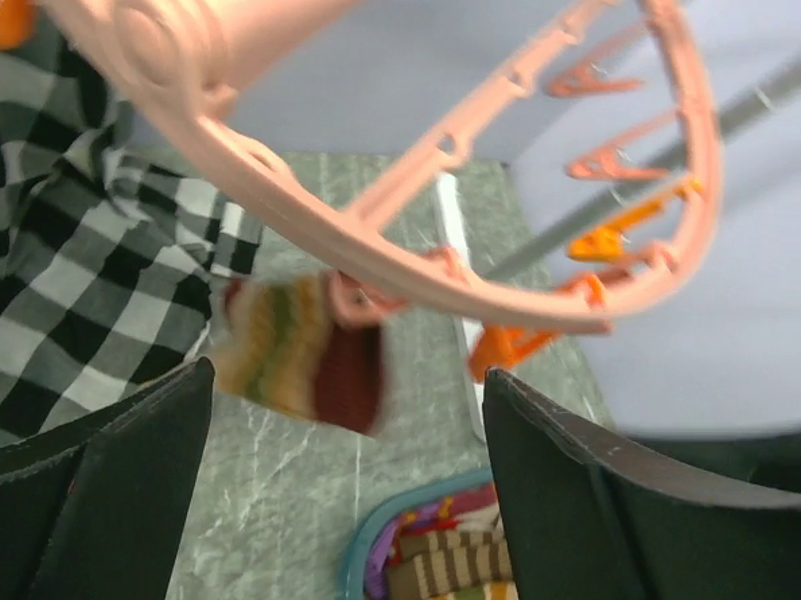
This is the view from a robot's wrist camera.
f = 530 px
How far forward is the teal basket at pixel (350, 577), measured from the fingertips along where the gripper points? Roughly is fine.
Around 0.02 m forward.

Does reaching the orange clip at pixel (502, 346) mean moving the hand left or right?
Easy: right.

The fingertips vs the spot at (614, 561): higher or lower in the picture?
In the picture, the fingertips appear higher than the spot at (614, 561).

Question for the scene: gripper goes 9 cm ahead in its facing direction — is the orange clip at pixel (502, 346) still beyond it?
No

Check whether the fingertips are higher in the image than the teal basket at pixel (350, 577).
Yes.

